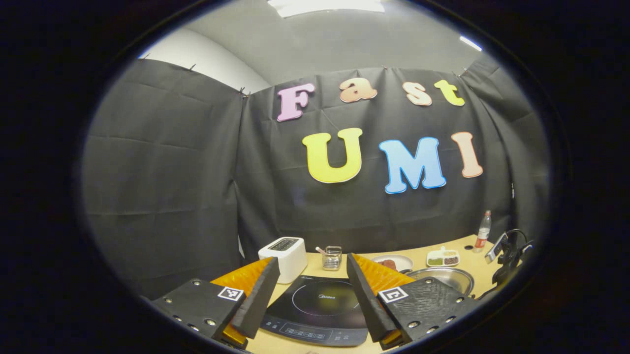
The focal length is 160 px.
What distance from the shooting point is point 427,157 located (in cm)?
71.5

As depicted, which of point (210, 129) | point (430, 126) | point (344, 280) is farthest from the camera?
point (210, 129)

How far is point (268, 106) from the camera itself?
3.521 feet

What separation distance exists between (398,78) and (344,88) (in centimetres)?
45.4

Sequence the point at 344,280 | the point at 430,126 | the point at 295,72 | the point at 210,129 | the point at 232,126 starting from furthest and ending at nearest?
the point at 295,72
the point at 232,126
the point at 210,129
the point at 430,126
the point at 344,280

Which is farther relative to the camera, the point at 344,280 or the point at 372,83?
the point at 372,83

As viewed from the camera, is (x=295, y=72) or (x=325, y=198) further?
(x=295, y=72)

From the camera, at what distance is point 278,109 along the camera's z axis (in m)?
1.045

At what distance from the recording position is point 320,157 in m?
0.882

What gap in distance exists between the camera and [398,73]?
843 millimetres

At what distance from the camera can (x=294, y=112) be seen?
3.285 ft

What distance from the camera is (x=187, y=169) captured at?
2.206 feet

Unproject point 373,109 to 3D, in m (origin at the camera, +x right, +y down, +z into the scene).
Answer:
(0.372, -0.500, 0.846)

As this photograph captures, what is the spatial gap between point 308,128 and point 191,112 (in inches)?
32.28

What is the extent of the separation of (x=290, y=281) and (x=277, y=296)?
0.335ft

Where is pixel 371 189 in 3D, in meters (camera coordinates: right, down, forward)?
(0.304, 0.060, 0.798)

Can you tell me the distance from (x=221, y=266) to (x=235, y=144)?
936 mm

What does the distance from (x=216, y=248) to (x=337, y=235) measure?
71.1 centimetres

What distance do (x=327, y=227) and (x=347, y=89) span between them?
105.2 centimetres

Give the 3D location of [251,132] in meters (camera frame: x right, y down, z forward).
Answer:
(-0.452, -0.387, 1.028)

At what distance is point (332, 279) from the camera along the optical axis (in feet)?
1.486

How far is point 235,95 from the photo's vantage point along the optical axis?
1.119m

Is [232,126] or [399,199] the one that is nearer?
[399,199]
